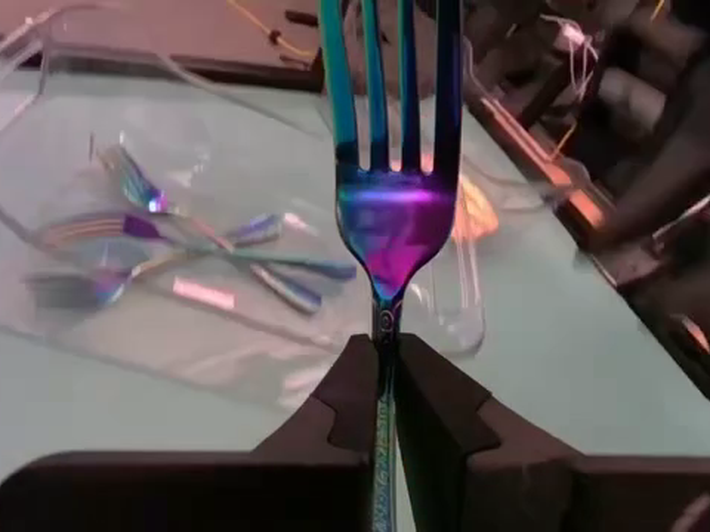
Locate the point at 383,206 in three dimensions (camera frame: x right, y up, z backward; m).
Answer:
(0.006, 0.012, -0.099)

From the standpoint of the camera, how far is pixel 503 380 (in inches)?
15.02

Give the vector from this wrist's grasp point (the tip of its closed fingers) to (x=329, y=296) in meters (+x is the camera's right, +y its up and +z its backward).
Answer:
(-0.025, -0.002, -0.243)

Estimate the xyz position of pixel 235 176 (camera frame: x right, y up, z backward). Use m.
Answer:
(-0.098, 0.073, -0.389)

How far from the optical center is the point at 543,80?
211.0 centimetres

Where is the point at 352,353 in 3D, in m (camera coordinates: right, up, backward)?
(-0.001, -0.017, -0.093)

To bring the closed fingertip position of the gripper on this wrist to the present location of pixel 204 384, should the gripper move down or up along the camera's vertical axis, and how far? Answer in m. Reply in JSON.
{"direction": "down", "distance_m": 0.047}

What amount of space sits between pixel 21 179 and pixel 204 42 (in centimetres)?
25.9

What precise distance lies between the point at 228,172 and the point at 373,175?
0.32m

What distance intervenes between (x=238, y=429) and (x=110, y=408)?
67 mm

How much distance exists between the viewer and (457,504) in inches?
2.45

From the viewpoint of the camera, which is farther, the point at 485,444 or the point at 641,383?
the point at 641,383

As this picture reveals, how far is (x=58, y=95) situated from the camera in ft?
1.16

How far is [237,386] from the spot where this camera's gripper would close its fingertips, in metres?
0.19

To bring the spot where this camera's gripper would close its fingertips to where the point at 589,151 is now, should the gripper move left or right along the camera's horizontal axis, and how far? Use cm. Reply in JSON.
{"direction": "right", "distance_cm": 11.2}

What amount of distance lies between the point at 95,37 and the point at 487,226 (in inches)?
15.71

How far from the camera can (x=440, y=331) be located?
15.13 inches

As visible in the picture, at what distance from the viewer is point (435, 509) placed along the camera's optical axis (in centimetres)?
7.1

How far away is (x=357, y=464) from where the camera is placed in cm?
3.5

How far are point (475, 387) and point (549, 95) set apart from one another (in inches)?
90.00

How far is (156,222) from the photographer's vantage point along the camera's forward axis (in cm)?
31.8

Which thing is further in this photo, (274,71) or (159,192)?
(274,71)

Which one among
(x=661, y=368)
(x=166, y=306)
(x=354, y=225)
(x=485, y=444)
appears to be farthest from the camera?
(x=661, y=368)

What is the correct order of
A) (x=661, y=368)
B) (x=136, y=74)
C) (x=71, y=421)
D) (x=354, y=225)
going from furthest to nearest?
1. (x=661, y=368)
2. (x=136, y=74)
3. (x=71, y=421)
4. (x=354, y=225)

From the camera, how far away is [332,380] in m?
0.08

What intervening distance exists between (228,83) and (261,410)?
13.14 inches

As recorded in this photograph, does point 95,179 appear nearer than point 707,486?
No
